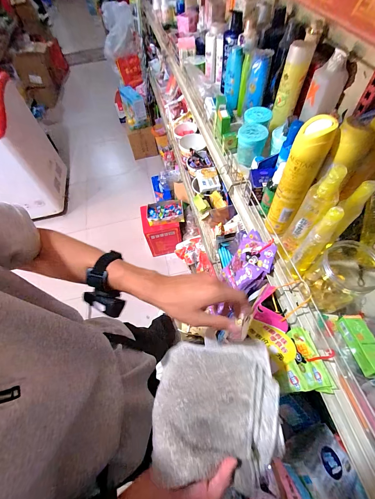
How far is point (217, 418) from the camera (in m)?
0.317
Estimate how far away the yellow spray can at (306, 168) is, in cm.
41.9
